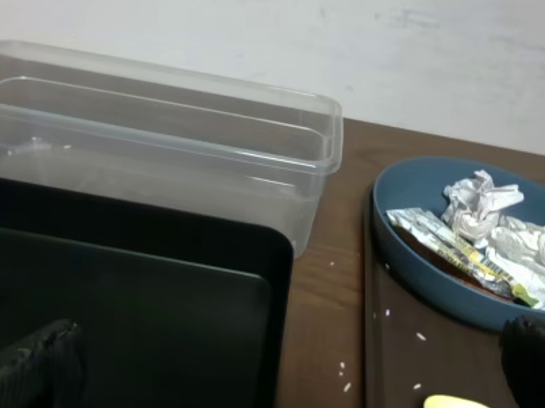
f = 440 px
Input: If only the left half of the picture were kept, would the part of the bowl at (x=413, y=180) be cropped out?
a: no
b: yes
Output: b
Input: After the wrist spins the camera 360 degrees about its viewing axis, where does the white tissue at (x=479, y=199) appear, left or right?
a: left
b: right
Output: b
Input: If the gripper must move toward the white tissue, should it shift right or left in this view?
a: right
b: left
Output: a
